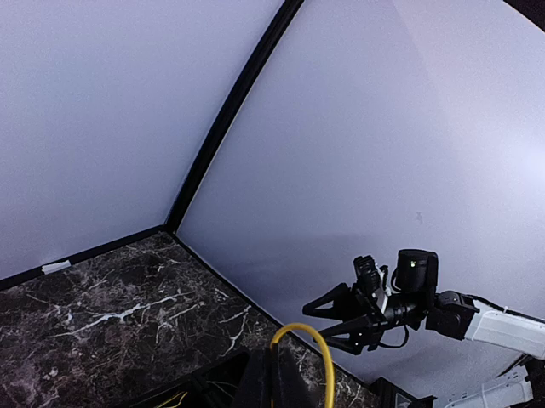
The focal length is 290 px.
**Question:** Tell me how far it is between the spot at [59, 298] and the spot at [108, 377]. Measure in m.
**Answer:** 0.166

**Question:** Is the spot at [59, 298] at a shallower depth than the spot at [123, 13]?
**Answer:** no

**Question:** Please report the distance between the lens and the spot at [58, 313]. Measure in m.
**Answer:** 0.379

**Question:** How much distance separates the camera from the spot at [366, 240] (m)?
**Answer:** 0.625

**Question:** What's the depth of the spot at [263, 74] in this frame (m)?
**Answer:** 0.650

**Question:** does the spot at [155, 184] sit further than 0.26 m away from the lens
**Answer:** yes

